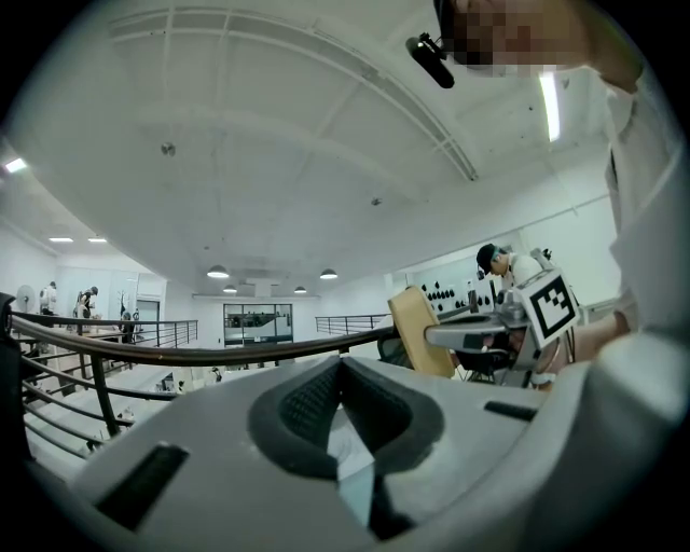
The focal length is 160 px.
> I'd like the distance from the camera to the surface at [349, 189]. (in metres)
approximately 3.14 meters
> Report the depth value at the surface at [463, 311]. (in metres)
approximately 2.17 meters
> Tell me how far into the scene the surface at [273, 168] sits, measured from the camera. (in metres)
approximately 2.39 meters
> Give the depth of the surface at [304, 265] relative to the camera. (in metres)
approximately 6.49 meters
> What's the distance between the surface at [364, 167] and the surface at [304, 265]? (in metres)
approximately 4.71 meters
